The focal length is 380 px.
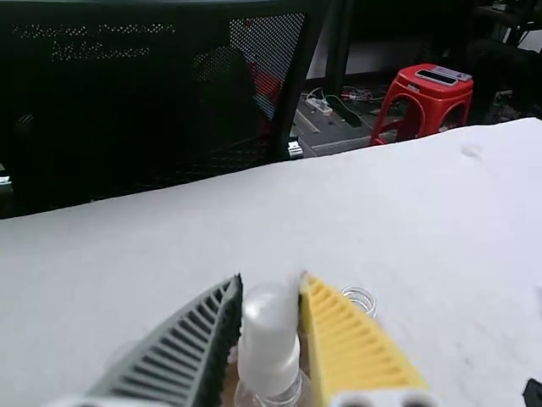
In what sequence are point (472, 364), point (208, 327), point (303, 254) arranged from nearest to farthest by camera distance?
1. point (208, 327)
2. point (472, 364)
3. point (303, 254)

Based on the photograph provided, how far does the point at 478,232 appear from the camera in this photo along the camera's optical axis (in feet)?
1.31

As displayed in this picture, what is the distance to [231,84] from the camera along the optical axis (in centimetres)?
53.1

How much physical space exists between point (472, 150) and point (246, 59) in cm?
32.6

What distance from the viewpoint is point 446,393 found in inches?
10.71

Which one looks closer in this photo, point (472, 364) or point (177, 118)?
point (472, 364)

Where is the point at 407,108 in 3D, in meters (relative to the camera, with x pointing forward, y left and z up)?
(1.637, -0.582, 0.405)

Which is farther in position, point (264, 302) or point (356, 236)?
point (356, 236)

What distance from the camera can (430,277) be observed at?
0.35m

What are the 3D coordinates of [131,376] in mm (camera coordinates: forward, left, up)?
(79, 29, -36)

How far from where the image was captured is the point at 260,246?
1.225 ft

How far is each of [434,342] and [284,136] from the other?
1.457 ft

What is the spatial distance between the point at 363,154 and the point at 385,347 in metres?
0.43

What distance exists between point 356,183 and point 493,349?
0.22m

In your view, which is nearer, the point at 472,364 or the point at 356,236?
the point at 472,364

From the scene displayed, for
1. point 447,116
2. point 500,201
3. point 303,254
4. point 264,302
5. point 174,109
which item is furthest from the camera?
point 447,116

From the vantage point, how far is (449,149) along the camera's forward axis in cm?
51.5

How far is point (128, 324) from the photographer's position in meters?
0.30

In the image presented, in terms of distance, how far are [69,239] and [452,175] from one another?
436 mm

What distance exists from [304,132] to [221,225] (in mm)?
1549

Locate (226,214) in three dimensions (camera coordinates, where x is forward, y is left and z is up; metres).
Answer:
(0.406, 0.048, -0.012)

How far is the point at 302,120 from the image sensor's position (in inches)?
77.93

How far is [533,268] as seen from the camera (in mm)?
364
